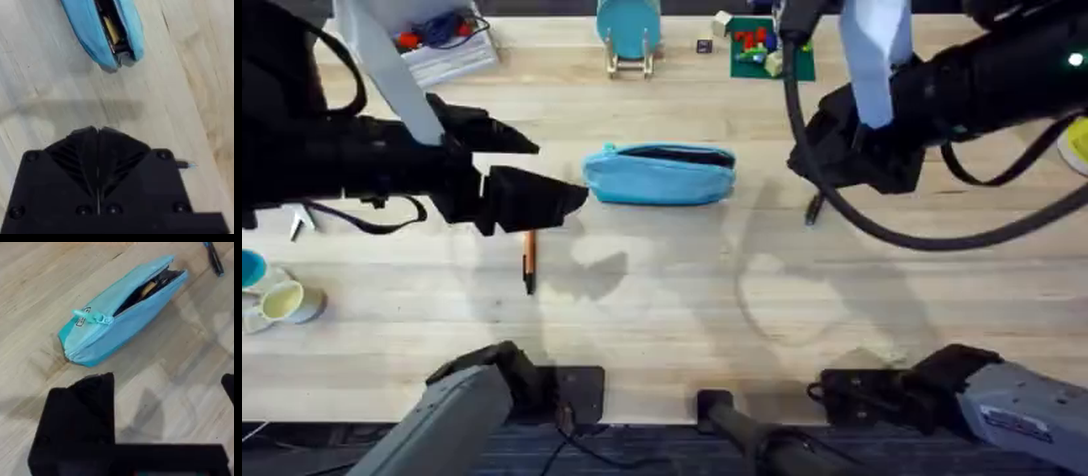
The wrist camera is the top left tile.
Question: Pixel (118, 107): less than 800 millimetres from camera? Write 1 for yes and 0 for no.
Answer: 1

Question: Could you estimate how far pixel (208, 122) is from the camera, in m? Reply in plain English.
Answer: The z-distance from the camera to pixel (208, 122) is 0.435 metres.

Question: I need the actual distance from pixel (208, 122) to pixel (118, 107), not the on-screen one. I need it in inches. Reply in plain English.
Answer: Taking depth into account, pixel (208, 122) and pixel (118, 107) are 5.7 inches apart.

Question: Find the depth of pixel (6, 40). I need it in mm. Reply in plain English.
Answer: The range from the camera to pixel (6, 40) is 355 millimetres.

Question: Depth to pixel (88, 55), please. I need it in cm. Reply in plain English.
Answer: The distance between the lens and pixel (88, 55) is 38.1 centimetres.

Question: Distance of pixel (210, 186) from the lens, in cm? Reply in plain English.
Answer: The z-distance from the camera to pixel (210, 186) is 44.9 centimetres.

